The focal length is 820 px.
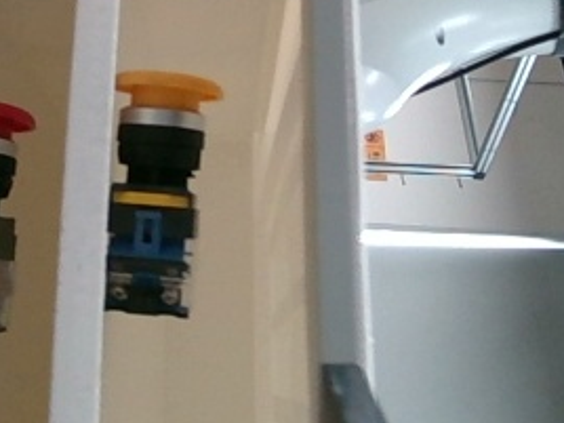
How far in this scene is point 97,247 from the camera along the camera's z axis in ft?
0.689

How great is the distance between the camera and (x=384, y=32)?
0.637 m

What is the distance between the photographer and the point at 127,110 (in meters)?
0.261

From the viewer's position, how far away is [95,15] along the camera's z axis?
0.730ft

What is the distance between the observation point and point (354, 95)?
21.7 cm

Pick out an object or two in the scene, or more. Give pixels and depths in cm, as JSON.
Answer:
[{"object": "drawer", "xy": [219, 19], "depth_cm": 33.7}]

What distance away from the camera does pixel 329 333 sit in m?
0.203

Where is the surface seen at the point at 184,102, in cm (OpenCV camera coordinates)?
(-3.2, -3.5, 26.0)

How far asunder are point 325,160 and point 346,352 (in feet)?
0.156

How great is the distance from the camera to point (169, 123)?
0.259 meters

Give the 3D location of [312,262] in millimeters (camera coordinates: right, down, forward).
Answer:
(7, 12, 209)

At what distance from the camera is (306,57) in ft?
0.730
